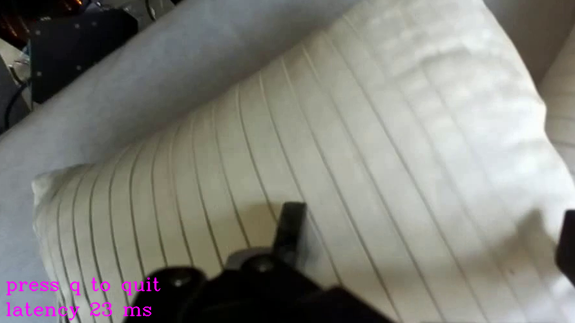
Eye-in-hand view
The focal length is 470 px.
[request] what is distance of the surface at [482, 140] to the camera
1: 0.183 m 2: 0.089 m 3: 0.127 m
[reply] 1
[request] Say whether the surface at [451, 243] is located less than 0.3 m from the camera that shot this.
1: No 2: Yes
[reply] 2
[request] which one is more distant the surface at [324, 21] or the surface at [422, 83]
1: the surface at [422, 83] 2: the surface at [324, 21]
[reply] 2
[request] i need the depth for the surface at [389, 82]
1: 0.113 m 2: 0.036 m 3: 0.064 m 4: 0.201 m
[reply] 4
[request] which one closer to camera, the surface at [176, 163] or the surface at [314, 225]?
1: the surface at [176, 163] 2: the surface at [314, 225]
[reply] 2
